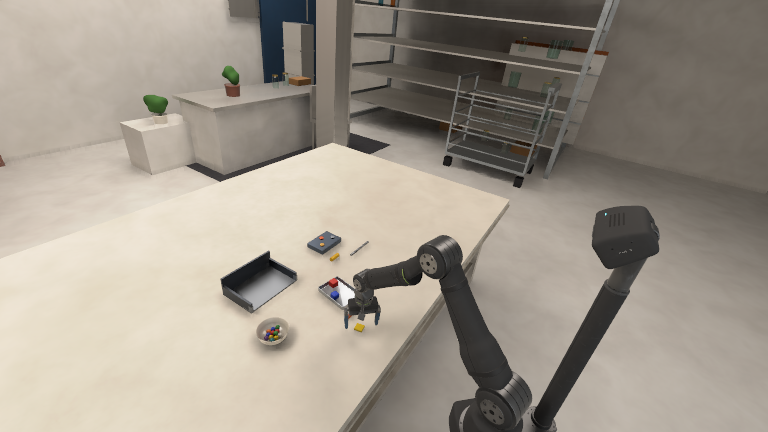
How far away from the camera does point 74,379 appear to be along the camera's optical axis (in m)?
1.13

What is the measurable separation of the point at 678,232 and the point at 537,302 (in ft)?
8.60

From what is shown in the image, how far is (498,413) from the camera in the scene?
89.9 cm

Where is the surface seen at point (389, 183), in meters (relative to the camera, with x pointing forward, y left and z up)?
(2.651, -0.042, 0.247)

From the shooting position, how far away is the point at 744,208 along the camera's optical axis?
4926mm

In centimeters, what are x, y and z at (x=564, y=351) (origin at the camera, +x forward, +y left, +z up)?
(240.9, -124.8, -93.7)

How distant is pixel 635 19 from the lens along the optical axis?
554.7cm

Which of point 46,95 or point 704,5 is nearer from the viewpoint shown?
point 46,95

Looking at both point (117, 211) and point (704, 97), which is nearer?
point (117, 211)

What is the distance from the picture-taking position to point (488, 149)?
540.8cm

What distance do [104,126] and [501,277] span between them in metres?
5.35

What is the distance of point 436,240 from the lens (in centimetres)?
95.1

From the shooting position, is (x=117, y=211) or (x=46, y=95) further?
(x=46, y=95)

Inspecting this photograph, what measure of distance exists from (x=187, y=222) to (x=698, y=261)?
15.287 feet

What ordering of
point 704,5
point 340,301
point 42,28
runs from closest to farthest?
1. point 340,301
2. point 42,28
3. point 704,5

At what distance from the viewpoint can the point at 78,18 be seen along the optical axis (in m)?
4.10

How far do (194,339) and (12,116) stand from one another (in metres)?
4.63

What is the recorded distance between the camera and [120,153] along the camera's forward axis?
4502mm

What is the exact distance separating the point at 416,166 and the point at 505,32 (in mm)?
3606

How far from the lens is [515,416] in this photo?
88.0 cm

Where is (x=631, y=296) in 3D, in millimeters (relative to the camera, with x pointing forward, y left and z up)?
(2995, -2128, -692)

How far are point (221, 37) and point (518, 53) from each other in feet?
16.10

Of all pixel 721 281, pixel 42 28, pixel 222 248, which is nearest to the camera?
pixel 222 248
